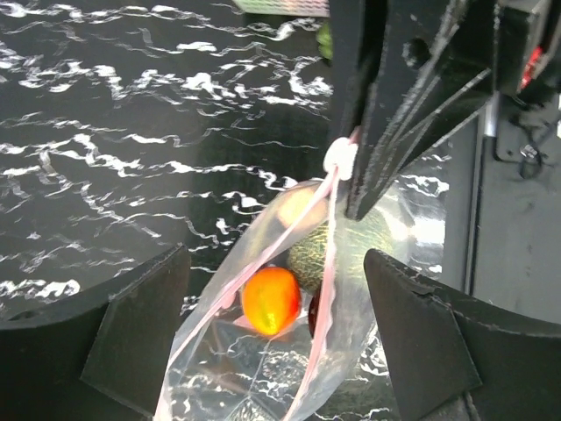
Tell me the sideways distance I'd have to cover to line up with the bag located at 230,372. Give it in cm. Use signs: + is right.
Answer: -6.5
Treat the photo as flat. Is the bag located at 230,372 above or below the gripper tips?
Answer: below
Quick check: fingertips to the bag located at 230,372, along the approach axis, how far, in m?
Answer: 0.049
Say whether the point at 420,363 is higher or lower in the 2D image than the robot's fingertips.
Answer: lower
